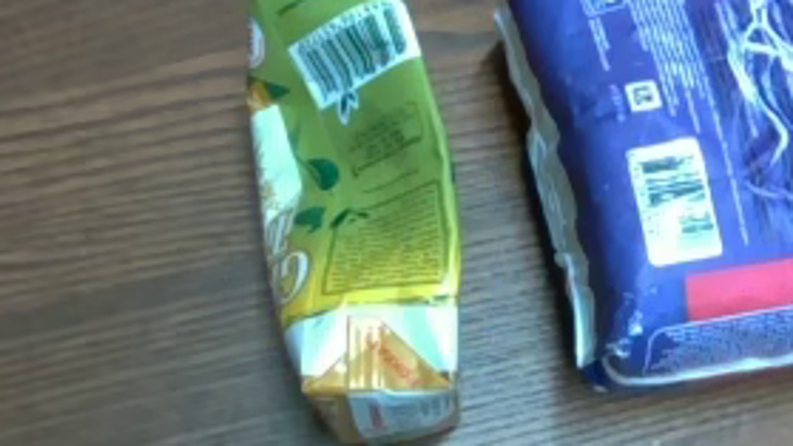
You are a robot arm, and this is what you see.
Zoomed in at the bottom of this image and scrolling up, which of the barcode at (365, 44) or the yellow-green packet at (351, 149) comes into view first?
The yellow-green packet
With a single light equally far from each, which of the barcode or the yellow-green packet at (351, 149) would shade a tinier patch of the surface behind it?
The barcode
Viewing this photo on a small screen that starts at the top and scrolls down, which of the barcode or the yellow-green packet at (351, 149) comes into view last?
The yellow-green packet
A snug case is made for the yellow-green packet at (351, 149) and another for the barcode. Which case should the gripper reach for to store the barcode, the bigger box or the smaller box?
The smaller box
